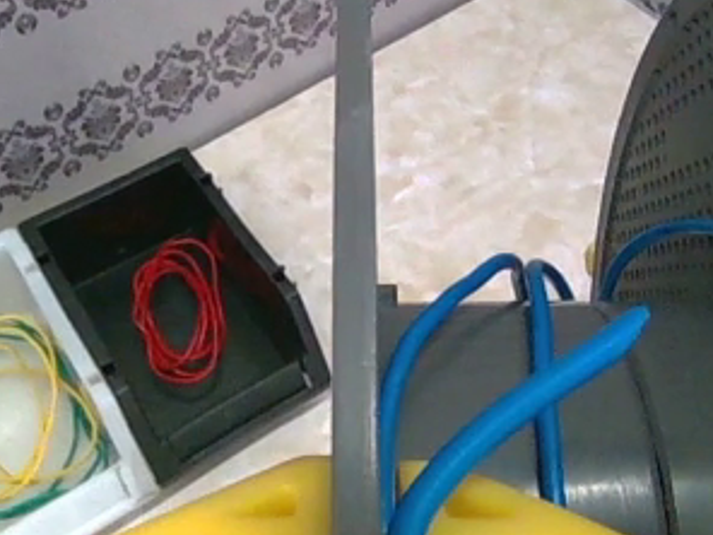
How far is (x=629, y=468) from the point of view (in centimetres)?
13.1

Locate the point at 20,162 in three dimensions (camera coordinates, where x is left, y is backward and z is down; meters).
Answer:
(0.226, -0.635, -0.071)

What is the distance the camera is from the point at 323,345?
64.3 centimetres

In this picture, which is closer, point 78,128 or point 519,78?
point 78,128

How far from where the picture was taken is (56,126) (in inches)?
24.95

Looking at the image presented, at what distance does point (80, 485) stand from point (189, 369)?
0.109 meters

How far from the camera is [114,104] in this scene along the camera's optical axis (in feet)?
2.144

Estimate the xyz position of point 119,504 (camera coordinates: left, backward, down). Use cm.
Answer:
(13.3, -55.0, 13.2)

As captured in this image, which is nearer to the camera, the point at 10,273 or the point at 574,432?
the point at 574,432

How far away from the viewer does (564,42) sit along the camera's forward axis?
2.682ft

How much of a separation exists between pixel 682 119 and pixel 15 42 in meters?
0.485

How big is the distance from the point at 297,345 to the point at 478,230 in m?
0.182

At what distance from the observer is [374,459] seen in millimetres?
73

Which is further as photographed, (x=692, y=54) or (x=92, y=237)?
(x=92, y=237)

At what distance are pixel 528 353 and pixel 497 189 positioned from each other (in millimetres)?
593

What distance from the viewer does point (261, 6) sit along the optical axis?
68.2 centimetres

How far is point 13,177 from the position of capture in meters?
0.639

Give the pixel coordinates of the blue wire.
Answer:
[497, 422]
